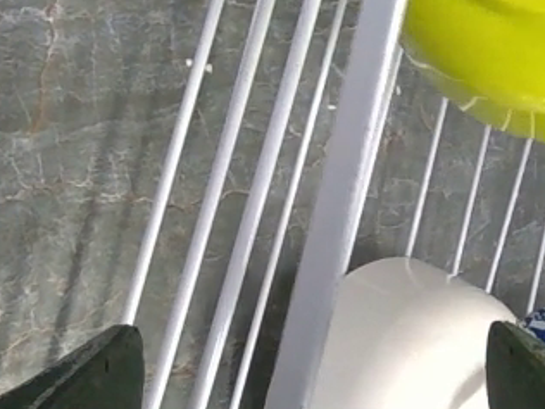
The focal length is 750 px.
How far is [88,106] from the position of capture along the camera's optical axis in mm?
221

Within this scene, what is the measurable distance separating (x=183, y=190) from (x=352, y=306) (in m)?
0.065

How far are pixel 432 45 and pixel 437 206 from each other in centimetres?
16.1

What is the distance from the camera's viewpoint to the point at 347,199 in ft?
0.414

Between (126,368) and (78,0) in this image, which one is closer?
(126,368)

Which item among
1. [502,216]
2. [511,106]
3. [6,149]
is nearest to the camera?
[511,106]

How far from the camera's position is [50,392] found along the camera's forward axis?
106mm

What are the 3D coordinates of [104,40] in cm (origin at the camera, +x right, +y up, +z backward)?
(-4.8, 4.7, -22.3)

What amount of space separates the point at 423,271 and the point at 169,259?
8.4 centimetres

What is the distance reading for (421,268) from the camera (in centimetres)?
25.1

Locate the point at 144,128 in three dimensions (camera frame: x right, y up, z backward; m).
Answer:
(-0.039, 0.023, -0.232)

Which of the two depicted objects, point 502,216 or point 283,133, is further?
point 502,216

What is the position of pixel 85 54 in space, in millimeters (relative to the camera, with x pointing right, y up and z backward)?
(-53, 43, -220)

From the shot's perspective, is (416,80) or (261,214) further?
(416,80)

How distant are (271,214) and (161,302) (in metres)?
0.051

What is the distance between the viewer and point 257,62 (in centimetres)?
25.7

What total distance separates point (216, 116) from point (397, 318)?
88mm

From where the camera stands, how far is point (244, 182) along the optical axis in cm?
25.7

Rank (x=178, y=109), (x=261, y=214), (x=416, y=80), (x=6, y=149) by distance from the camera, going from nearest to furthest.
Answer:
(x=6, y=149)
(x=178, y=109)
(x=261, y=214)
(x=416, y=80)

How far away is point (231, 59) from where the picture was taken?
251mm

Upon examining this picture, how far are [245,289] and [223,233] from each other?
0.022m

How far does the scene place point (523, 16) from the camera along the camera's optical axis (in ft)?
0.487

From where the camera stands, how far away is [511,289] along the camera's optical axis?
358mm
